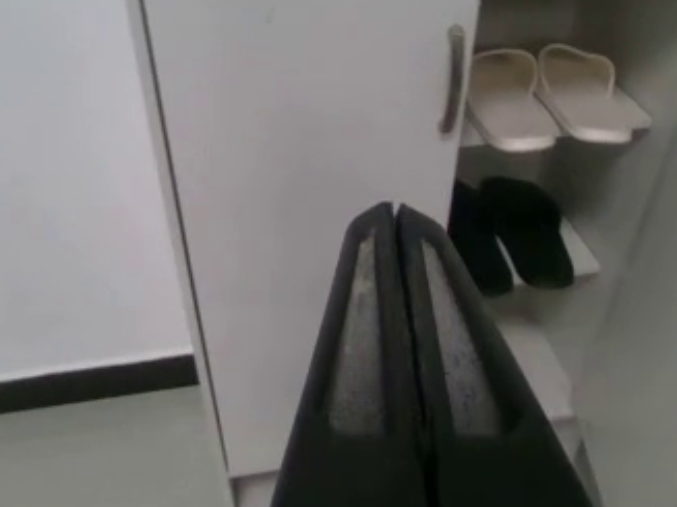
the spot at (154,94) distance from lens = 40.2 centimeters.
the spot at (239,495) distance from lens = 81.6 centimeters.
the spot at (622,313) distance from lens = 68.4 centimeters.
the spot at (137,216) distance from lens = 75.6 centimeters.
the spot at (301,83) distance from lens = 42.5 centimeters.
